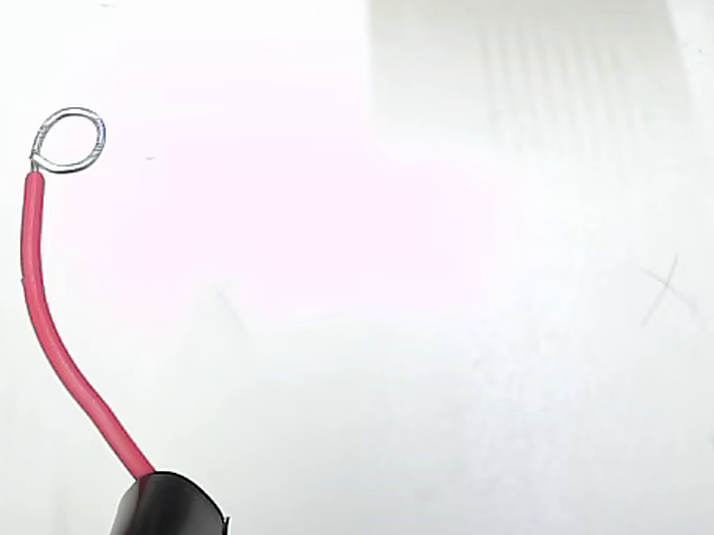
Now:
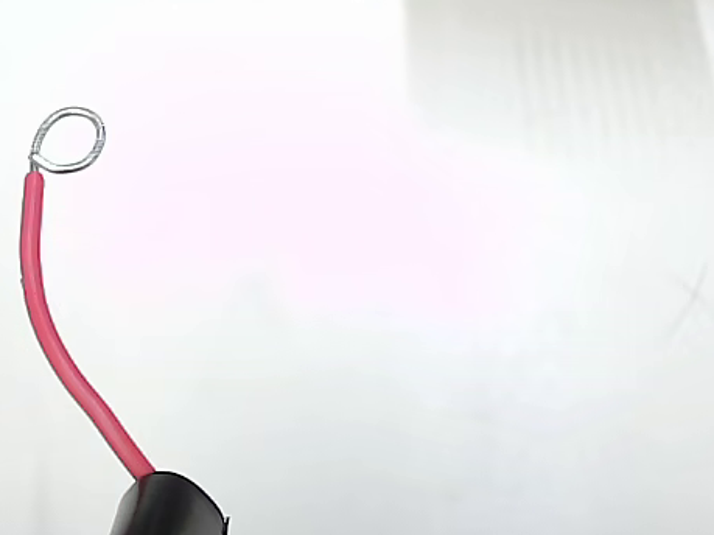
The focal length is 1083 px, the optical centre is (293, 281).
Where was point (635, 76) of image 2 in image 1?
[603, 67]
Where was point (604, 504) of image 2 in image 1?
[578, 502]
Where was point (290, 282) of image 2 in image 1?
[256, 291]
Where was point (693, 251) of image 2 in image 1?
[664, 242]
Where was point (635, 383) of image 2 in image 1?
[607, 378]
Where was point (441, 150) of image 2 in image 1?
[406, 151]
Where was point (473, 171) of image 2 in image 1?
[439, 171]
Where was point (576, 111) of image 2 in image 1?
[543, 105]
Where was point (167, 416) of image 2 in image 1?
[138, 428]
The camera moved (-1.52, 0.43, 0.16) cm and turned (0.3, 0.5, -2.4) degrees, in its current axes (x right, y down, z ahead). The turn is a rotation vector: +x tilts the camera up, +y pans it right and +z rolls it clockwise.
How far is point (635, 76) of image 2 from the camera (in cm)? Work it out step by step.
In image 1: (603, 67)
Lens distortion: too large to triangulate
Depth ≈ 44.3 cm
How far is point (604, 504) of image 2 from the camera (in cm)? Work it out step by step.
In image 1: (578, 502)
Lens distortion: too large to triangulate
Depth ≈ 34.3 cm
